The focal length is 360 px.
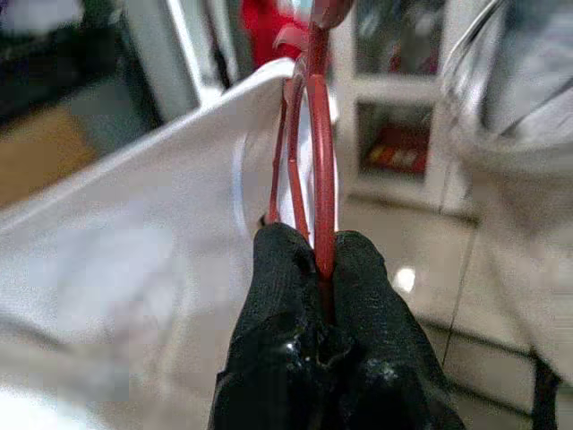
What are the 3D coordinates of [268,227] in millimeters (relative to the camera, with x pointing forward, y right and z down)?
(90, -4, 5)

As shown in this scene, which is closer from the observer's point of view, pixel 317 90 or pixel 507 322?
pixel 317 90

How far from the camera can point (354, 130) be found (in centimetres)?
109.2

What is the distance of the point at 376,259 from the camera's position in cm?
7.9

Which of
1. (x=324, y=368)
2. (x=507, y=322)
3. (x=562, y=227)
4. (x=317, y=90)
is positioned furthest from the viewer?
(x=507, y=322)

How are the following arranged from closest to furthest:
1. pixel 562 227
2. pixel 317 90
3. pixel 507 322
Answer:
pixel 317 90 → pixel 562 227 → pixel 507 322

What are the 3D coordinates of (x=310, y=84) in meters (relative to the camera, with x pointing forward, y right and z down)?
(0.092, 0.006, -0.032)

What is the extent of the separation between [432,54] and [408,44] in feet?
0.231

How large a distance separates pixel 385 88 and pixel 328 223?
0.986 meters

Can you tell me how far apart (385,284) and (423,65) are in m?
1.012

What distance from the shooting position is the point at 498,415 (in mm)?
792

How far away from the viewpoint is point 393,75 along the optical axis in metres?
0.977

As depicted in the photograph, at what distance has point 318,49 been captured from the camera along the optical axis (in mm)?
91

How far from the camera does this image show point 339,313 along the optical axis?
65 mm

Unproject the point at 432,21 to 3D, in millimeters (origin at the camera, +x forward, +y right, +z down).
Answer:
(881, 362, -465)

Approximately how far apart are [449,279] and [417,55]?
60.7 centimetres

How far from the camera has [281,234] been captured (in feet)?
0.278

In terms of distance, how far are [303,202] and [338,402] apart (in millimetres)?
91

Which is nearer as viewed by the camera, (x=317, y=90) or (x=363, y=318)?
(x=363, y=318)

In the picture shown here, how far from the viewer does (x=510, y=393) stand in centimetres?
81.2

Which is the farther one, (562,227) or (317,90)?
(562,227)

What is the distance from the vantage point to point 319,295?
0.229 ft

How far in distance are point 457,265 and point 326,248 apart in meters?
1.053
